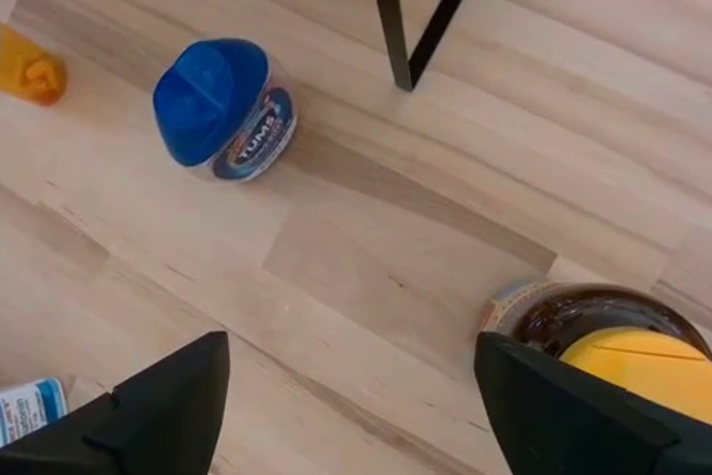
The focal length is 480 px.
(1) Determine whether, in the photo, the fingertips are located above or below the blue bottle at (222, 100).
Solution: below
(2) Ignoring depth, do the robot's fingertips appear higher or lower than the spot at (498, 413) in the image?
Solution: higher
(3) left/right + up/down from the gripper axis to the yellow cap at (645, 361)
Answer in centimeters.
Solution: 8.9 cm to the right and 2.1 cm down
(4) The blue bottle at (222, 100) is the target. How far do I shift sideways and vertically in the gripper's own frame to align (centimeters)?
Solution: 5.3 cm to the left and 5.0 cm up
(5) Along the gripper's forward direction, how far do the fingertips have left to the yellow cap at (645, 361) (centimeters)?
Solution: approximately 2.8 cm
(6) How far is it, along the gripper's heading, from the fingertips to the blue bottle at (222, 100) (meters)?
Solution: approximately 0.142 m
